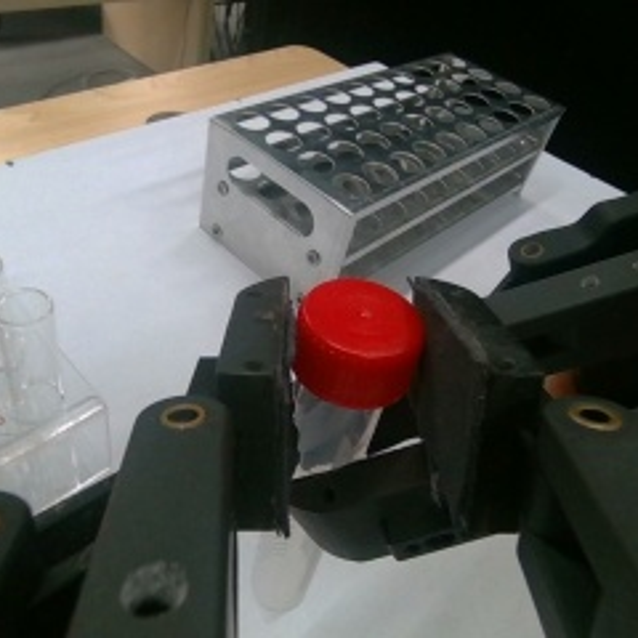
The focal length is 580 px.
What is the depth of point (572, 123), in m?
1.030
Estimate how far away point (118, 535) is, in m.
0.052
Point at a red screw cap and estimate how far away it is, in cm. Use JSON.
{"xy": [360, 333], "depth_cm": 9.2}
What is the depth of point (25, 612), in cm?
5.6
